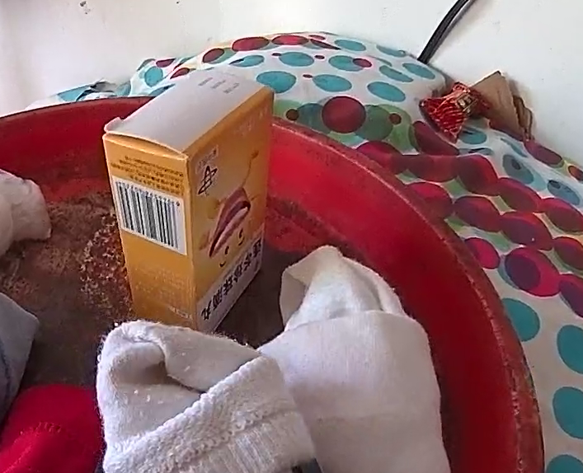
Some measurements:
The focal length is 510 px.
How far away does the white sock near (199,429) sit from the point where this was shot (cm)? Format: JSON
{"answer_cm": 9}
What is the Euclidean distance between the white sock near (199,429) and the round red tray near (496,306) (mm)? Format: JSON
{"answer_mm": 115}
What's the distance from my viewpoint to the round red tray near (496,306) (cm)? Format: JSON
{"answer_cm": 16}
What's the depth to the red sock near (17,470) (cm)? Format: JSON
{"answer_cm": 9}
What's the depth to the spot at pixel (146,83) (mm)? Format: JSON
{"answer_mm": 510}
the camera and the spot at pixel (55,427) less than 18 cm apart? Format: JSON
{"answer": true}
